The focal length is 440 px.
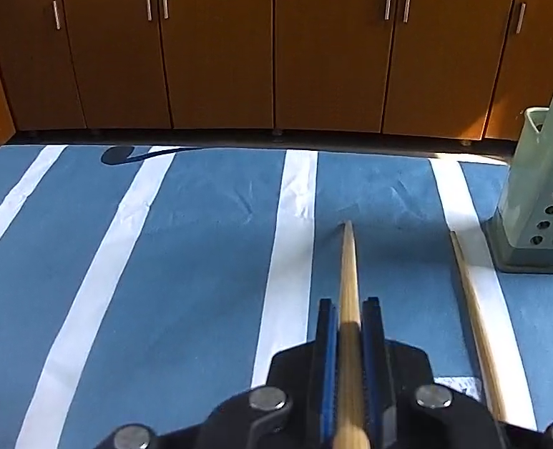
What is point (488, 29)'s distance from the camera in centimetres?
118.5

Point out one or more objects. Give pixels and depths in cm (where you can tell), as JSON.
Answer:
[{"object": "chopstick", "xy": [349, 283]}, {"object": "blue striped cloth", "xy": [101, 283], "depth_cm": 29.0}]

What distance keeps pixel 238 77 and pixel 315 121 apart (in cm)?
31.2

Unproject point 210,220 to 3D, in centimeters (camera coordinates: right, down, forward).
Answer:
(-5.1, -0.3, 33.5)

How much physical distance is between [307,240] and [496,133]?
1411 mm

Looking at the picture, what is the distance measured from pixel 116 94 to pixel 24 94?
1.479 feet

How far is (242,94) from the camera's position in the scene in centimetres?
146.4

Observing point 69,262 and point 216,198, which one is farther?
point 216,198

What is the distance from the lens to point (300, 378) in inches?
3.39

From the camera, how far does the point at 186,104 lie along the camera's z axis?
1.509 meters

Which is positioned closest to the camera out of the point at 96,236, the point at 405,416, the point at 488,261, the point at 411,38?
the point at 405,416

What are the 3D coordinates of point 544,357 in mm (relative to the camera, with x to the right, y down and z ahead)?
(164, 87, 229)

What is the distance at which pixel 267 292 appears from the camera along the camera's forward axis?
283 millimetres

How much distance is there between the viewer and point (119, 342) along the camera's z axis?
25.6cm

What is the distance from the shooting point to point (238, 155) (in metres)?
0.397

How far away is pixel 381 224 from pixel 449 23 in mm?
1165

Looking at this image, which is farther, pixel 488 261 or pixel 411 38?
pixel 411 38

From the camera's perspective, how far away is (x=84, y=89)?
1496 mm
